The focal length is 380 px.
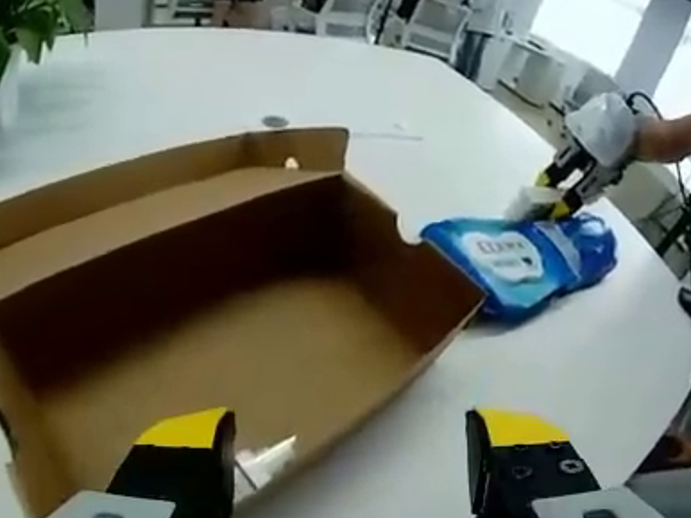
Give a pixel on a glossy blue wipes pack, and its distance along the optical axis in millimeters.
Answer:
[520,262], 371 millimeters

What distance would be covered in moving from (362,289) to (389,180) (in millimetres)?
206

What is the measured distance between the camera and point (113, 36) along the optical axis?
68.9 cm

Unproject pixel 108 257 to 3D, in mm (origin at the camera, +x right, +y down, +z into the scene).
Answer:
(-139, 0, 190)

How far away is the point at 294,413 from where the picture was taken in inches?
9.54

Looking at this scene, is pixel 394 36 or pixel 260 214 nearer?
pixel 260 214

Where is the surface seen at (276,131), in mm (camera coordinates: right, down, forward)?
(-70, -128, 364)

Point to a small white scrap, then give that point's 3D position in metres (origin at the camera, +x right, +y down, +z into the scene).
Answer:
(265,461), at (-0.046, 0.117, 0.192)

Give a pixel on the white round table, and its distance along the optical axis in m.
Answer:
(124, 90), 0.501 m

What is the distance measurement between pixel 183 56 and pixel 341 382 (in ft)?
2.332

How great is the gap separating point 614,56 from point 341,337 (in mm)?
5413

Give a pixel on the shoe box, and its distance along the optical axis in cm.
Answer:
[197, 305], 27.7 cm

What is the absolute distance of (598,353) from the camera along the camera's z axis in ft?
1.156

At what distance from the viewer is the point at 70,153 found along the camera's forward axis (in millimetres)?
366

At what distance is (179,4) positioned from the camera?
2254mm

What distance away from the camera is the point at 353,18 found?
2.234 m

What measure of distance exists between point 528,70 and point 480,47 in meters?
1.282

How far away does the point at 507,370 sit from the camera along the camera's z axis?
314 millimetres

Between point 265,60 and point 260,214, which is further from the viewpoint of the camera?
point 265,60

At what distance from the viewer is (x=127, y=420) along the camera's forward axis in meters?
0.204
